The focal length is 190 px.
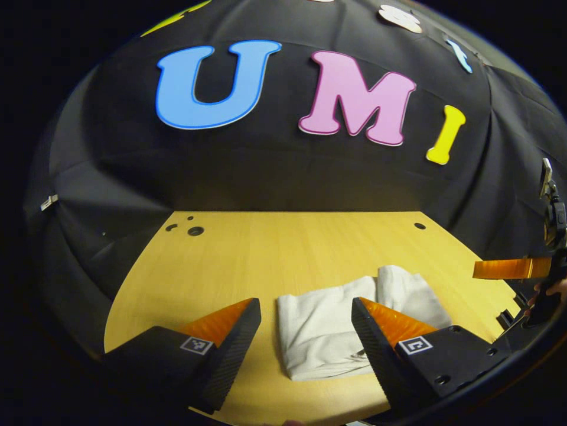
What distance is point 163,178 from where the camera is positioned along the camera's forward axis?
479 mm

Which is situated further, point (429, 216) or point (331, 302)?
point (429, 216)

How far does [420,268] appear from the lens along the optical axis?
400 millimetres

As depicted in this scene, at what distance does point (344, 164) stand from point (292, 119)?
0.218 meters

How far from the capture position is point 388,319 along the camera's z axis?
88mm

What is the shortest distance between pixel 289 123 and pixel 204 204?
0.378m

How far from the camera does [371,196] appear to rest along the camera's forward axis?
62.3cm

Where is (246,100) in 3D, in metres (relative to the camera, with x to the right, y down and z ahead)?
(-0.095, -0.296, 0.365)

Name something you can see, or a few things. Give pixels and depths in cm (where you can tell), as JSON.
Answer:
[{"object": "white trousers", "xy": [318, 328], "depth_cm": 25.4}, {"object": "wooden table", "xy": [259, 254], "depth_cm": 45.8}, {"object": "dark stand", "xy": [510, 319]}]

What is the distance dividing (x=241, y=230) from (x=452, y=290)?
0.631 meters

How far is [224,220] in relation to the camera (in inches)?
22.81

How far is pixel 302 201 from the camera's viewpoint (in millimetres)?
602

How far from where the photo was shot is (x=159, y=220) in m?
0.558

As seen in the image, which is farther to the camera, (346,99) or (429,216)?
(429,216)

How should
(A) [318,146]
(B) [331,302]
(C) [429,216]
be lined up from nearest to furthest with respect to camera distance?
(B) [331,302] → (A) [318,146] → (C) [429,216]

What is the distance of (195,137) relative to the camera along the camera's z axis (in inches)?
16.10

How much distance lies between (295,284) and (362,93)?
55.8 cm

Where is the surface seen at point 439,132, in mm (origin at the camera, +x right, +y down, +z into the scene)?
(547, -339, 446)
